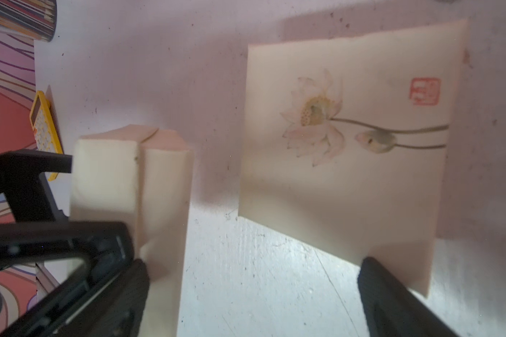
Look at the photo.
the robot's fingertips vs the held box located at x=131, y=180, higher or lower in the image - lower
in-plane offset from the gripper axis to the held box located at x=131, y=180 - 5 centimeters left, then 3 centimeters up
